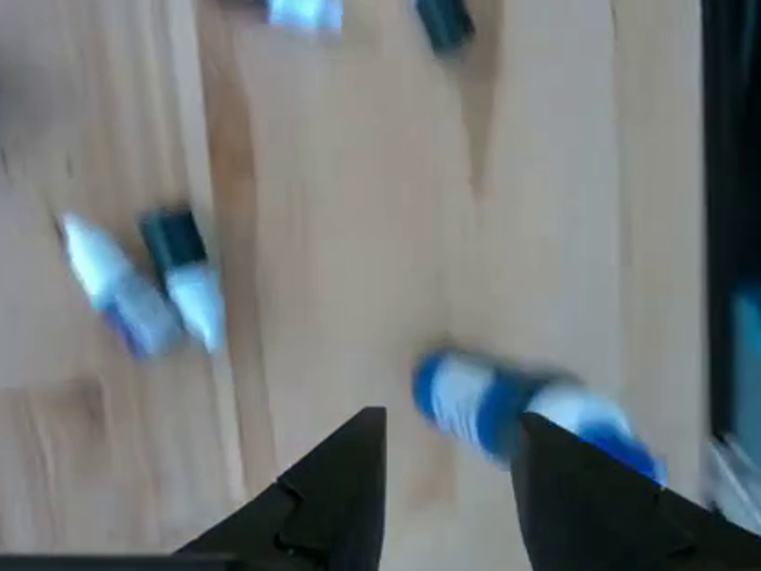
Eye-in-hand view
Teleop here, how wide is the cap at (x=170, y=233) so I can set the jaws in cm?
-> 1.7 centimetres
